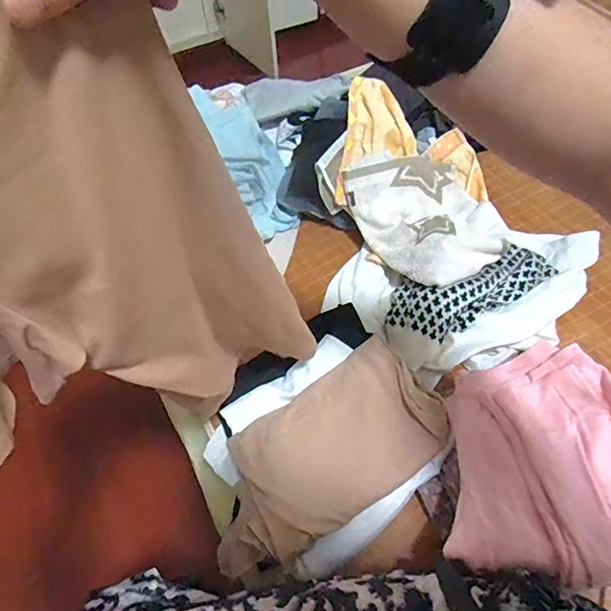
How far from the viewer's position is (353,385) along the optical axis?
0.636 metres

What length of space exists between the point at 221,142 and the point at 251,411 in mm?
461

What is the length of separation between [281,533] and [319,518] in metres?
0.047

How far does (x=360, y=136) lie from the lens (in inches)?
29.58

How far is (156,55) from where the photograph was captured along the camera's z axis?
23.2cm

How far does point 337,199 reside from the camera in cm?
78.7

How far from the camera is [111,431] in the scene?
1016mm

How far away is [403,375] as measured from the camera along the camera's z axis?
2.044 ft

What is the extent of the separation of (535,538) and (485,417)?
0.440 ft

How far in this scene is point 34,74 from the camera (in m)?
0.218

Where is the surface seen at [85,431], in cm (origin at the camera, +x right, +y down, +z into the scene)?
(-47.7, 27.2, 102.0)

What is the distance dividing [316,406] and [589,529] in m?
0.323

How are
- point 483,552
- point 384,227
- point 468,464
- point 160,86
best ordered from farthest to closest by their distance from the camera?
point 384,227 > point 468,464 > point 483,552 > point 160,86

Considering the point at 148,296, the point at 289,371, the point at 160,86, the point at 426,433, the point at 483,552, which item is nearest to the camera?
the point at 160,86

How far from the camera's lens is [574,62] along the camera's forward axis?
21.9 centimetres

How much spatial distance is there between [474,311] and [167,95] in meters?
0.536

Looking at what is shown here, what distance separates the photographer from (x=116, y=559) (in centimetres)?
98.4

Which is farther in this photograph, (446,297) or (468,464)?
(446,297)

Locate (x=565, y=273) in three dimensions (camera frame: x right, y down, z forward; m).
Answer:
(0.394, -0.048, 0.714)

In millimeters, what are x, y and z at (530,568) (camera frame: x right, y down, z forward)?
(210, 246, 440)

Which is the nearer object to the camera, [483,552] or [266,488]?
[483,552]

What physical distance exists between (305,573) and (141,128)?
50.2 centimetres

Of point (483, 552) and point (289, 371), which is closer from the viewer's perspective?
point (483, 552)
